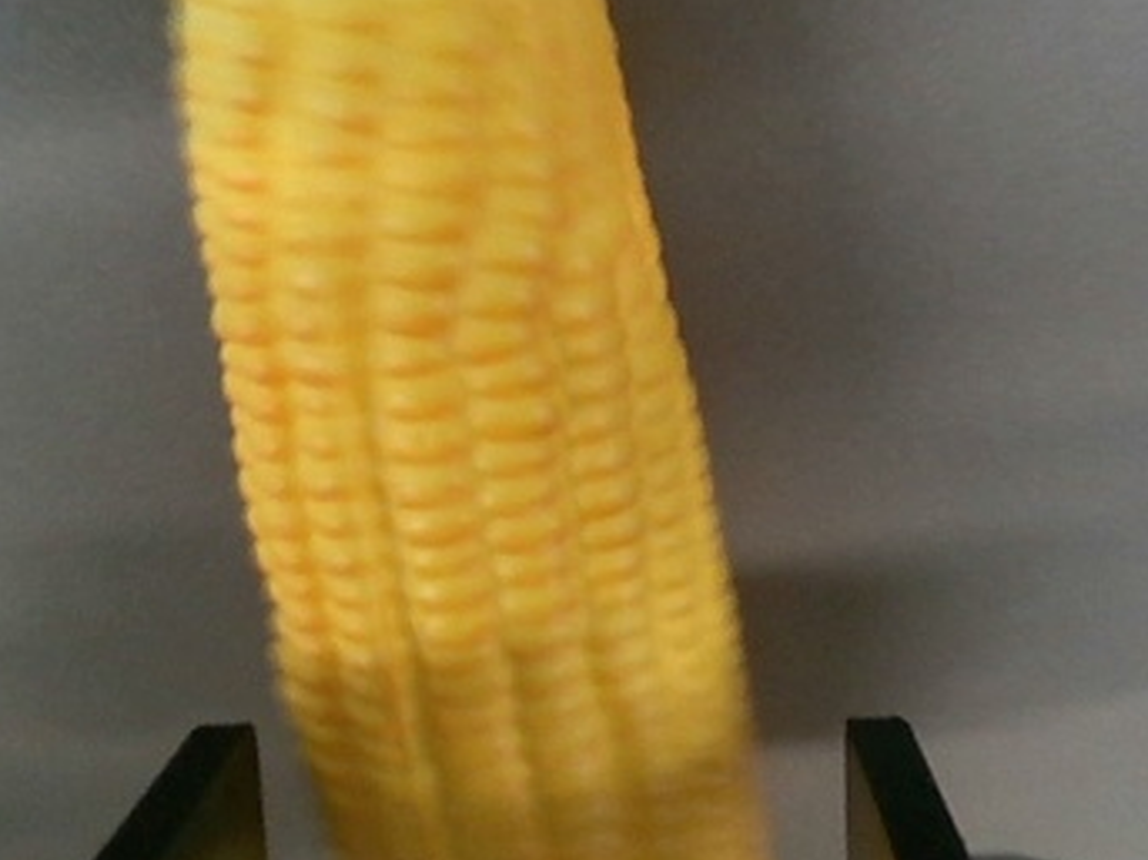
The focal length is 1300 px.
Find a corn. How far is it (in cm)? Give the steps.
Pixel: (466, 413)
Edges: (222, 341), (656, 259)
Span in the image = sqrt((656 - 222)^2 + (341 - 259)^2) = 442 px
True span ≈ 4.4 cm
Distance from the camera = focal length * true span / span in the image = 1300 * 4.4 / 442 = 12.9 cm
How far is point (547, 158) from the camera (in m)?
0.123
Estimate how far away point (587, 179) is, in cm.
12.6
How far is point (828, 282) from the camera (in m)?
0.150
